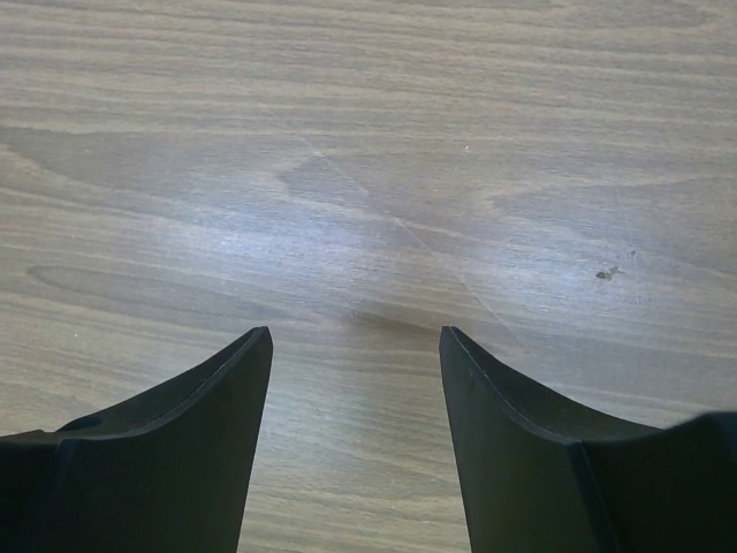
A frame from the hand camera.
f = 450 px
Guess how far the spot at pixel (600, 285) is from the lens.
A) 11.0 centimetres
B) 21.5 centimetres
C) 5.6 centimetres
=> B
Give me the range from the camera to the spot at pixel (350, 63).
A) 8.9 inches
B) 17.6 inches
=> A
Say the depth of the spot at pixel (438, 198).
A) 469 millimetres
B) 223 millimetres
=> B
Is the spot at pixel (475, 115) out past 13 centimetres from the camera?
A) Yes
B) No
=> A
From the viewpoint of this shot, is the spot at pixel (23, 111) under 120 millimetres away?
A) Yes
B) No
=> B
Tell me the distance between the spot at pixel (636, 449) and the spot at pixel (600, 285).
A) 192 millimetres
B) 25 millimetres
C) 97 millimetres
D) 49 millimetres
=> A
